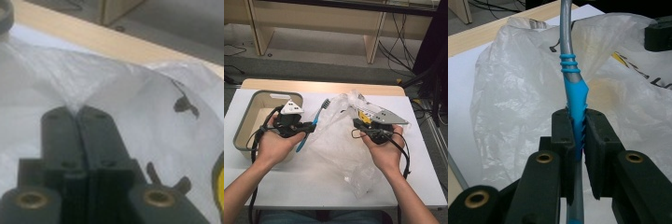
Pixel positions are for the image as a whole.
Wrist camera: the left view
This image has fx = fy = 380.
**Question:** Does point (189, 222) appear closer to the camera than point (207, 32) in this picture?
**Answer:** Yes

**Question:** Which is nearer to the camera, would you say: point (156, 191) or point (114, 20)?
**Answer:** Point (156, 191)

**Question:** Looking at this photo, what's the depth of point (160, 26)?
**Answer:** 2.03 m

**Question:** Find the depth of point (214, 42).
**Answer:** 1.96 m

